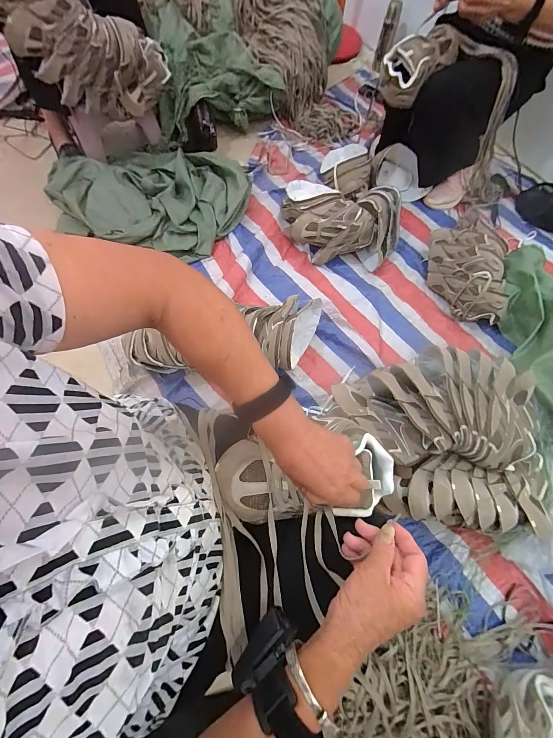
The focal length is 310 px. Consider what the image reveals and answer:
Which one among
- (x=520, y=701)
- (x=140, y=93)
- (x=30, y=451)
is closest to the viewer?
(x=30, y=451)

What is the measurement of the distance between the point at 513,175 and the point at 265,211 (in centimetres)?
102.3

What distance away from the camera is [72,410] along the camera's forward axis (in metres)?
0.223

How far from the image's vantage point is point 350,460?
33.6 cm

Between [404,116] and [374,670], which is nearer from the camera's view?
[374,670]

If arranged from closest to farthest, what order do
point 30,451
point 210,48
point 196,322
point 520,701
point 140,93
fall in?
point 30,451, point 196,322, point 520,701, point 140,93, point 210,48

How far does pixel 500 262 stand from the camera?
91.6 centimetres

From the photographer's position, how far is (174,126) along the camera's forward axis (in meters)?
1.214

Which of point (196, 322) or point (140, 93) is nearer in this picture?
point (196, 322)

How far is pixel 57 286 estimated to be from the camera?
0.205 metres

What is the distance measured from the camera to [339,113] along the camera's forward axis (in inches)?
54.43

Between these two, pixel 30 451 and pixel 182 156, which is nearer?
pixel 30 451

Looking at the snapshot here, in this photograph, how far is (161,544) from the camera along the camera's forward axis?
9.38 inches

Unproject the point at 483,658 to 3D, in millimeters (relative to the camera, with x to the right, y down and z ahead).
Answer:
(439, 614, 649)

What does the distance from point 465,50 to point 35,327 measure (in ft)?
4.480

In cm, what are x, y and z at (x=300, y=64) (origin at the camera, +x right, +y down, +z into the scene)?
(9.6, -122.5, 123.4)

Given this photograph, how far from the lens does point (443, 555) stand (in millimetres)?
719

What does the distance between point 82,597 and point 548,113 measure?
204.8 cm

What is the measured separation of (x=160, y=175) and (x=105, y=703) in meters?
1.357

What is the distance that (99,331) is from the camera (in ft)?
0.825

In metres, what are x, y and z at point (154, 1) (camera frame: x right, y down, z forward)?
(-0.481, -1.447, 1.206)

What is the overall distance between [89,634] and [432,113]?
1445 mm

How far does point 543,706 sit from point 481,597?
0.178m
